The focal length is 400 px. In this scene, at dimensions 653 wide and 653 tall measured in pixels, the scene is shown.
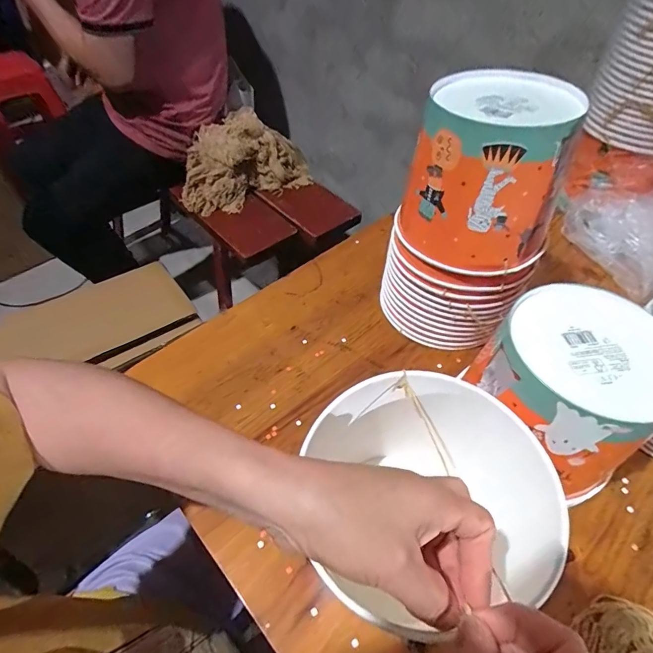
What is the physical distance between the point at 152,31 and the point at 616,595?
3.738 ft

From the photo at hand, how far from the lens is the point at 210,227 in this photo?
1.056 m

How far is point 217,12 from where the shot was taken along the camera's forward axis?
882mm

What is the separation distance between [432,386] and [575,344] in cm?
12.2

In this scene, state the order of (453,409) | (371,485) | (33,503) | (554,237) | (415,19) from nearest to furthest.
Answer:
(371,485)
(453,409)
(554,237)
(33,503)
(415,19)

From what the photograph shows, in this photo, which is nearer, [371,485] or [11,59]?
[371,485]

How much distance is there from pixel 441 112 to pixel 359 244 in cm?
29.5

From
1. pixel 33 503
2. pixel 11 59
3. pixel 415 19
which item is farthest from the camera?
pixel 11 59

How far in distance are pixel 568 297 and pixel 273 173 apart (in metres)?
0.897

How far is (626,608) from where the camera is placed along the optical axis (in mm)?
314

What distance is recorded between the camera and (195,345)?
48.6 centimetres

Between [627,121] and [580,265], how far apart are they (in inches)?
7.64

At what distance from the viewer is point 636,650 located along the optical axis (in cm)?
29.9

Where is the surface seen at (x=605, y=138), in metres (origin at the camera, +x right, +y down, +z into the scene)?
(0.393, -0.265, 0.557)

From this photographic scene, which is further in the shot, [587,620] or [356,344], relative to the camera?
[356,344]

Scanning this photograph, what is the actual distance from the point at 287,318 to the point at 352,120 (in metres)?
0.851

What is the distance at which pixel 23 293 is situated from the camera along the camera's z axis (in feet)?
4.993

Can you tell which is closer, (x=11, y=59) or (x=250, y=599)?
(x=250, y=599)

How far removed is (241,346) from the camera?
484 millimetres

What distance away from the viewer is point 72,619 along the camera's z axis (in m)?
0.244

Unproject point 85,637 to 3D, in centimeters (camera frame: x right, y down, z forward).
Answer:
(-14.7, 19.0, 24.2)

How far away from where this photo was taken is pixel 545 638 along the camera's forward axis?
0.597 feet

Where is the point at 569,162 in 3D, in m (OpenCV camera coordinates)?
(0.388, -0.262, 0.631)
